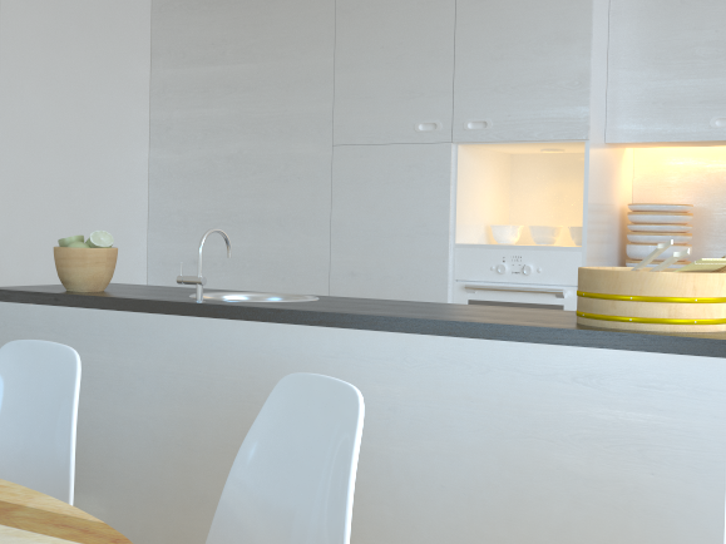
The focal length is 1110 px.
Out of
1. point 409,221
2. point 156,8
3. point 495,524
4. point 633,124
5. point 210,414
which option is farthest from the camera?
point 156,8

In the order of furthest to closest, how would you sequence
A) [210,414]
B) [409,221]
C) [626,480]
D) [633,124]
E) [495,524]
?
1. [409,221]
2. [633,124]
3. [210,414]
4. [495,524]
5. [626,480]

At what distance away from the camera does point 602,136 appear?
4.55m

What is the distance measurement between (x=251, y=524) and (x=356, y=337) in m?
0.88

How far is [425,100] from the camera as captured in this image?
188 inches

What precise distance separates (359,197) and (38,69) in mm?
1549

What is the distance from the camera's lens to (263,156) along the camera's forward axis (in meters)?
5.23

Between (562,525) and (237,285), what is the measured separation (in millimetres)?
2973

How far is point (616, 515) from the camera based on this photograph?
99.6 inches

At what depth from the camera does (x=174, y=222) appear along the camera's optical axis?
18.1ft

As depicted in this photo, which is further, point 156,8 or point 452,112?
point 156,8

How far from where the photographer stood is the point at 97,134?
5275 mm

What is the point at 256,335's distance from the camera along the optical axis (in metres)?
3.04

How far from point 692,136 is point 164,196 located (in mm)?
2567

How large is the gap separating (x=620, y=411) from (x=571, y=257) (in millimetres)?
2013

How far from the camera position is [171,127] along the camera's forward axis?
5.52 metres

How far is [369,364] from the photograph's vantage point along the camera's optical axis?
9.37 feet

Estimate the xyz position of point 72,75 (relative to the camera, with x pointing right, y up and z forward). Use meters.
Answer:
(-1.35, 0.91, 5.12)

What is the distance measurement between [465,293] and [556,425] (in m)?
2.14

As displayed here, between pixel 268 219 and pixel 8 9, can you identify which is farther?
pixel 268 219

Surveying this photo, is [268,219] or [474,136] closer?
[474,136]

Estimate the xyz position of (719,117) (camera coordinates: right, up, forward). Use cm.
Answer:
(139, 60, 435)

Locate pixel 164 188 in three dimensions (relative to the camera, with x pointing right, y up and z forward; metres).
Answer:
(-0.99, 0.42, 5.54)
